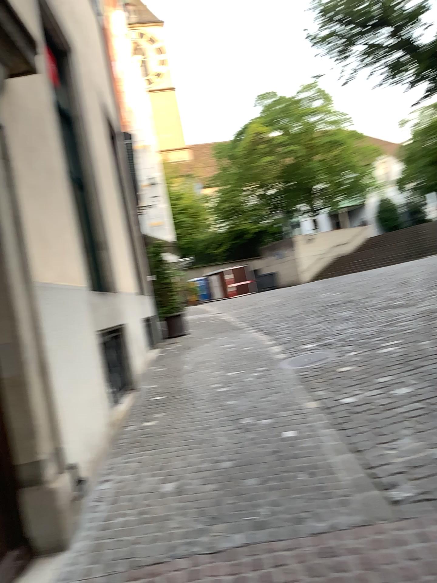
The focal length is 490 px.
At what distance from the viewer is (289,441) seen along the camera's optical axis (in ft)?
11.9

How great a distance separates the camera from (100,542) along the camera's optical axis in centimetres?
273

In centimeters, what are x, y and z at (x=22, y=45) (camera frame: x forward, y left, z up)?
(308, 124, 155)

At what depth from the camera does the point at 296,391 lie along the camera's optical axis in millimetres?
4832

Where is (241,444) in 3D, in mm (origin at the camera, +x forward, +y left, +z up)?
(3750, -169, -1188)

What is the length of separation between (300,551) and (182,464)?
1419 millimetres

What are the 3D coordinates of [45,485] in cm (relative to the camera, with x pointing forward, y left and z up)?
(272, 97, -109)

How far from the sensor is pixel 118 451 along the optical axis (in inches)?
162

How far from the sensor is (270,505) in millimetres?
2771

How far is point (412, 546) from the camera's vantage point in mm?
2191

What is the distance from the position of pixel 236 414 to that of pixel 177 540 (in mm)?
1911

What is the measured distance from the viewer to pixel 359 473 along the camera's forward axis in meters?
2.94

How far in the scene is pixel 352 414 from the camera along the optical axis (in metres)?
3.93

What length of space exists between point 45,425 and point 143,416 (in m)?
2.22

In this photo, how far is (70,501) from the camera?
2807mm
